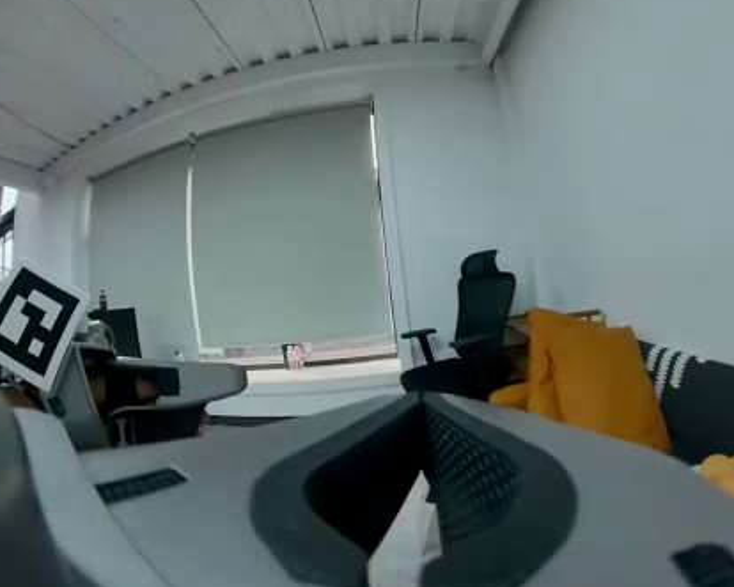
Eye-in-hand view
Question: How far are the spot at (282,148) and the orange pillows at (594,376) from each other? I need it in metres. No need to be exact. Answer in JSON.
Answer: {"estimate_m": 2.4}

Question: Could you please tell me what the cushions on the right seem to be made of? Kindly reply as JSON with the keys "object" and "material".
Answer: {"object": "cushions", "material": "fabric"}

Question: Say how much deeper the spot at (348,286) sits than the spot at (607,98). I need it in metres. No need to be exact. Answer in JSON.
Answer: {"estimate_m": 1.3}

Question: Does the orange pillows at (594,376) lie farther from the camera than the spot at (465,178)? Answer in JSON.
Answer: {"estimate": false}

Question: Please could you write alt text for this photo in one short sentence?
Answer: A wide-angle view of a white-walled room with window blinds, a black office chair, a grey desk and orange cushions.

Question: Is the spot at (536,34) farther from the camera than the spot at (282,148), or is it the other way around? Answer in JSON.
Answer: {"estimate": "spot at (282,148)"}

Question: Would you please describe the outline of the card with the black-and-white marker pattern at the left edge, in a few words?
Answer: Square, tilted at an angle

